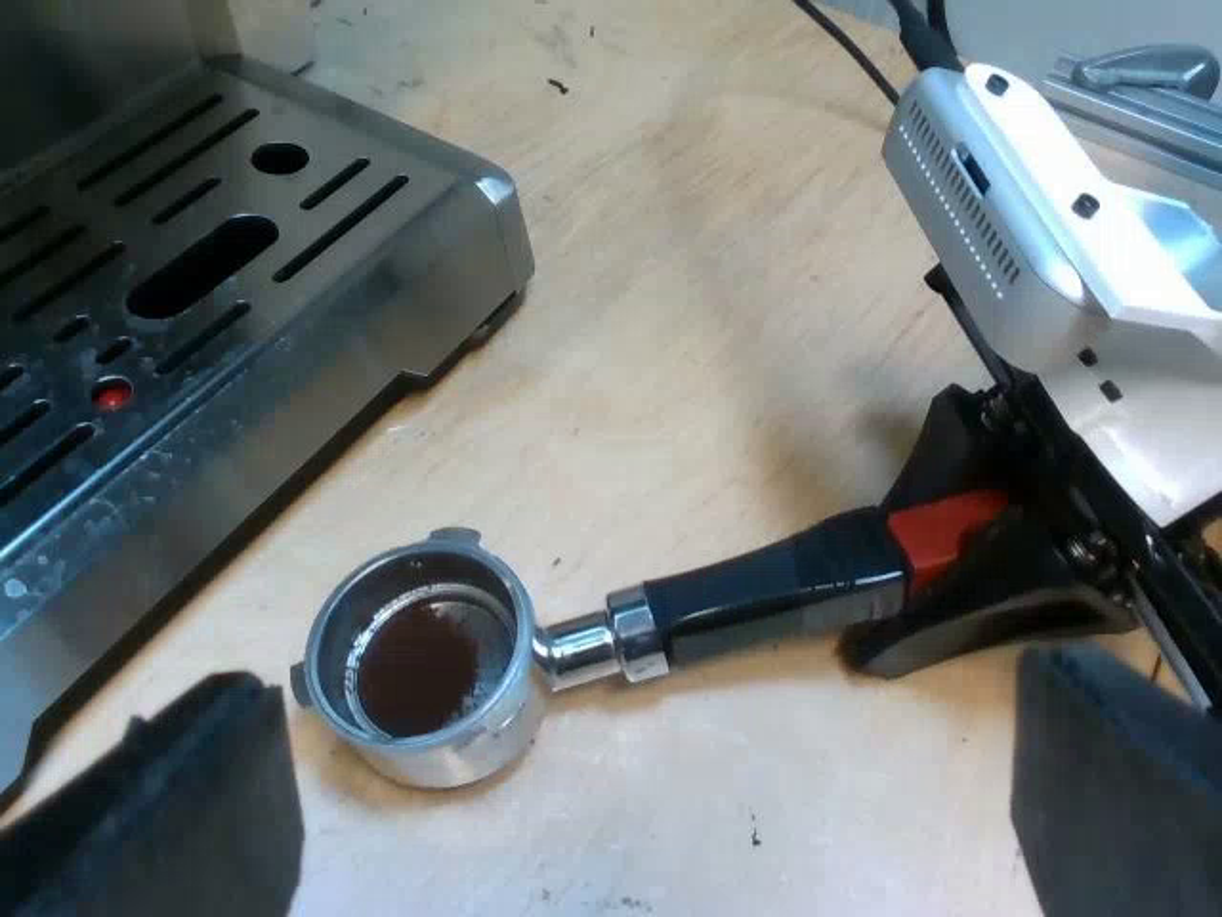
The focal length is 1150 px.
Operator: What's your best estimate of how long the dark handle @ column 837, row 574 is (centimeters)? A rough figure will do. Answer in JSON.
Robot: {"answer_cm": 7}
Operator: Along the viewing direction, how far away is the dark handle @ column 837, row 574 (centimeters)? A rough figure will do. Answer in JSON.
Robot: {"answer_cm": 31}
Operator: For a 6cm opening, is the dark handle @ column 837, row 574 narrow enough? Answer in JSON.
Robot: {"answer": true}
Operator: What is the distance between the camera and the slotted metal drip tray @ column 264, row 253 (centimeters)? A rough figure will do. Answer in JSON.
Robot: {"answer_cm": 36}
